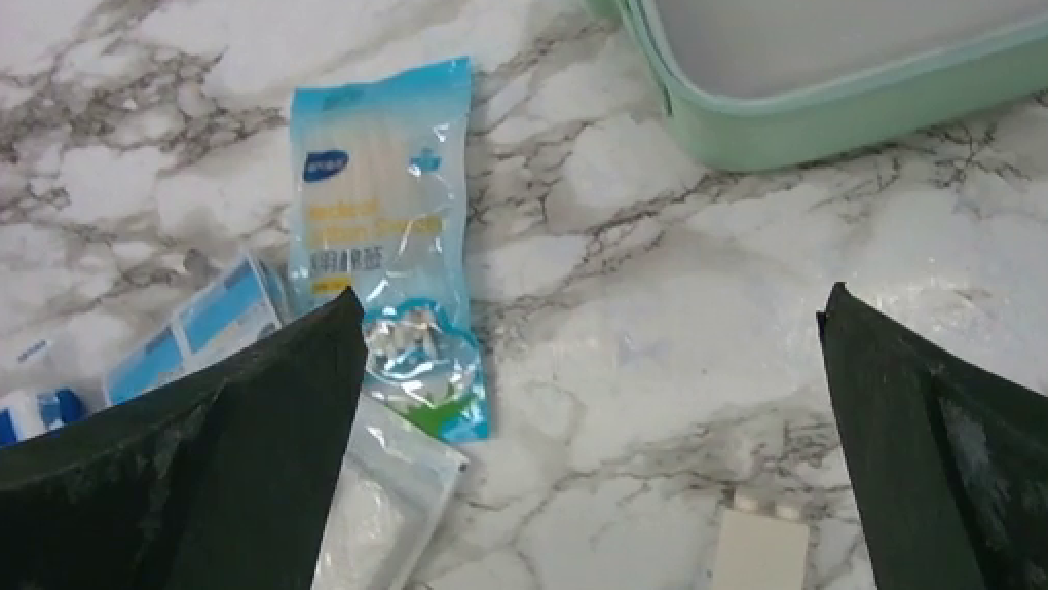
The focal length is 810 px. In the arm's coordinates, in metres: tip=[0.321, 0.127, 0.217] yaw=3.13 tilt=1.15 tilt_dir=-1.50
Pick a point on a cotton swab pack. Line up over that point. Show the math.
Cotton swab pack: pixel (379, 218)
Where the gripper would land: (689, 385)
Gap right in the image ≈ -0.135 m
Gap up in the image ≈ 0.073 m
Image right, in the arm's axes = (cos(yaw), sin(yaw)) = (cos(3.13), sin(3.13)) = (-1.000, 0.012)
Image up, in the arm's axes = (-sin(yaw), cos(yaw)) = (-0.012, -1.000)
Move = gap right × image right + gap up × image up = -0.135 × (-1.000, 0.012) + 0.073 × (-0.012, -1.000) = (0.134, -0.075) m
Target = tip + move = (0.321, 0.127) + (0.134, -0.075) = (0.455, 0.052) m
Distance to move = √(0.134² + (-0.075)²) = 0.154 m
Already lined up (within 0.02 m)? 0.154 ≥ 0.02, so no
